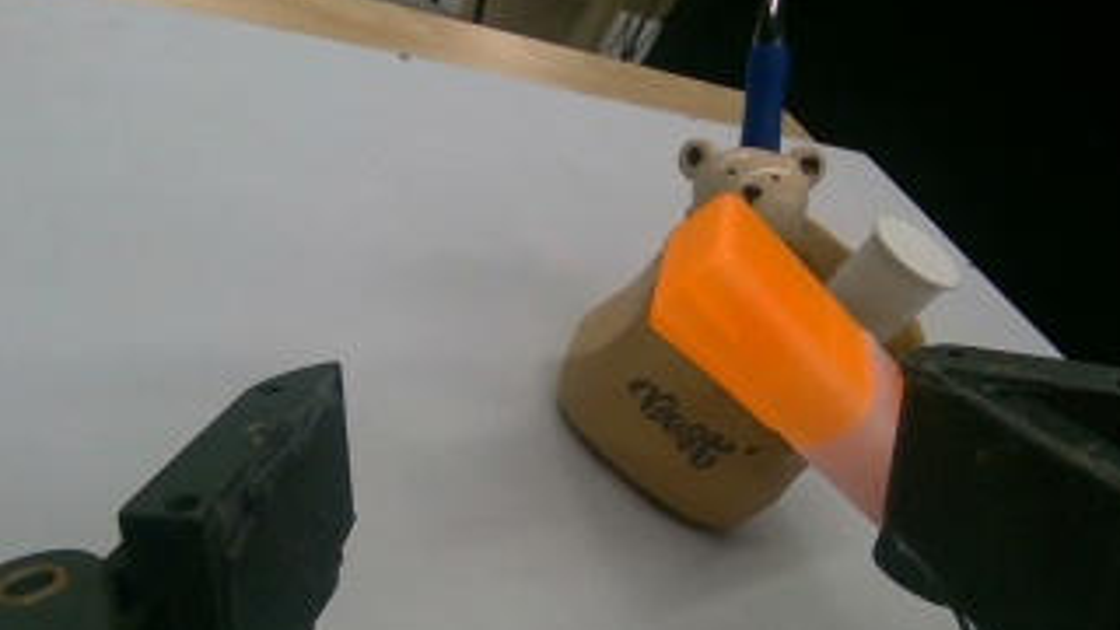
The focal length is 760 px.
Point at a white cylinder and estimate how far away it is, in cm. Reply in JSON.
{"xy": [897, 274], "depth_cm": 19.5}
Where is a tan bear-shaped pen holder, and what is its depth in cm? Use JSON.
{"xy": [677, 428], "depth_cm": 21.5}
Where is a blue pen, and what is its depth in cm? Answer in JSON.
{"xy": [764, 85], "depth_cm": 21.3}
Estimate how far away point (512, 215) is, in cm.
31.5
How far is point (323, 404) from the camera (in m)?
0.089
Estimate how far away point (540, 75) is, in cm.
47.3
